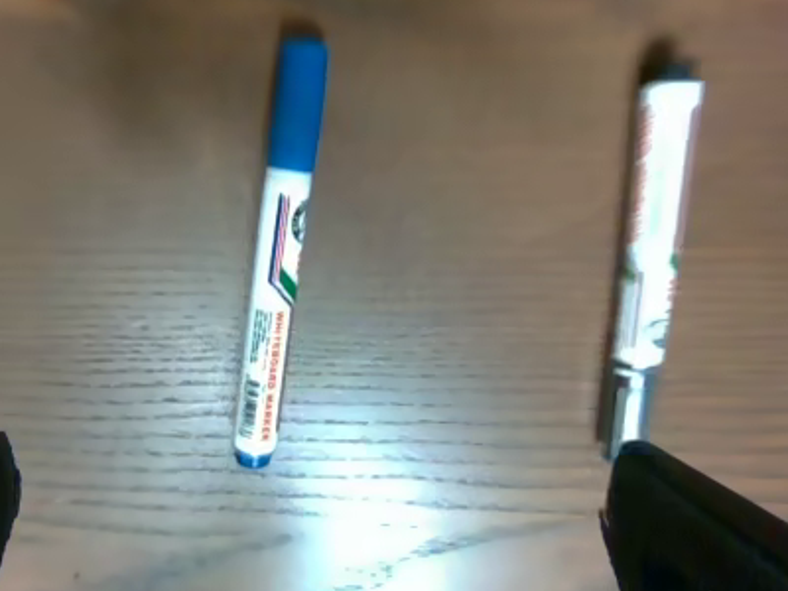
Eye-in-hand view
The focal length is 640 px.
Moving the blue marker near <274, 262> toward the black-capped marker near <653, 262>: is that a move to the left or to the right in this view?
Right.
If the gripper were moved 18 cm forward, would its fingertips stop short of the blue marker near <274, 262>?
No.
